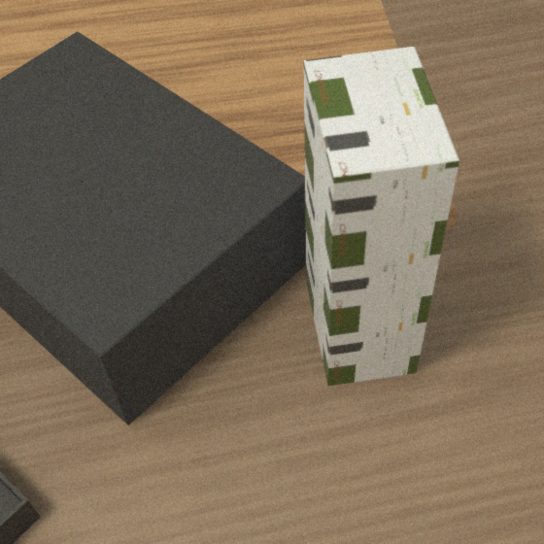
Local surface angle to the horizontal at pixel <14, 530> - 90°
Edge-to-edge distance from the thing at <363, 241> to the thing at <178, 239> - 1 cm
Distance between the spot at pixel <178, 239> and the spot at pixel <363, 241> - 11 cm
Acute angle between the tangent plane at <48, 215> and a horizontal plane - 0°
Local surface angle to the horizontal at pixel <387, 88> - 0°
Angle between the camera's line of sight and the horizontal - 53°
